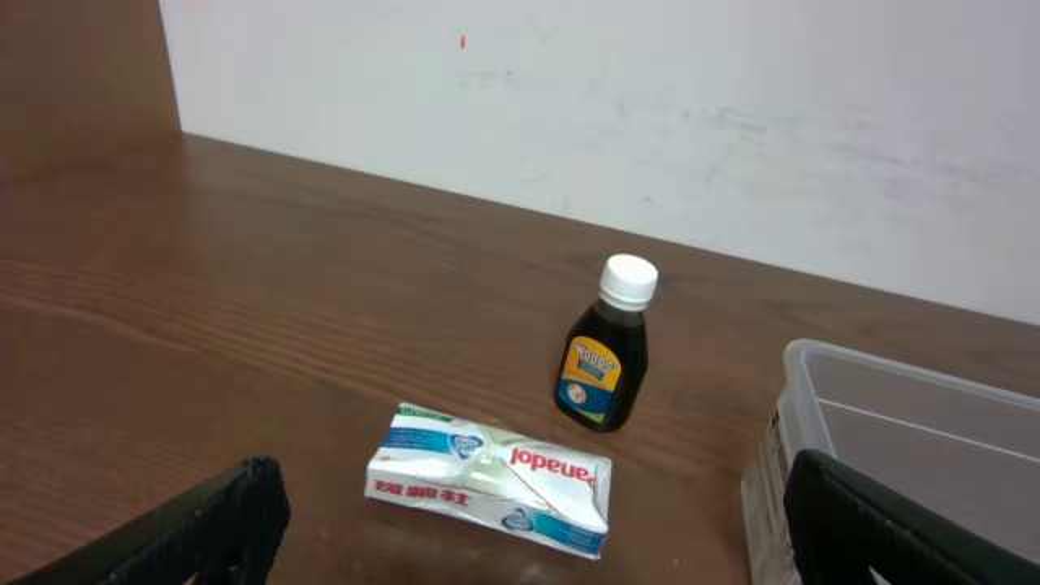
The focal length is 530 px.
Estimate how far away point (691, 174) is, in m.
0.568
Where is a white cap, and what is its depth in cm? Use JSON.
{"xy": [629, 283], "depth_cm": 28.9}
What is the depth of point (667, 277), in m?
0.538
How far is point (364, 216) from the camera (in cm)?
54.8
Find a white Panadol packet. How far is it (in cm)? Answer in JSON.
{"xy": [493, 478], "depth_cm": 25.9}
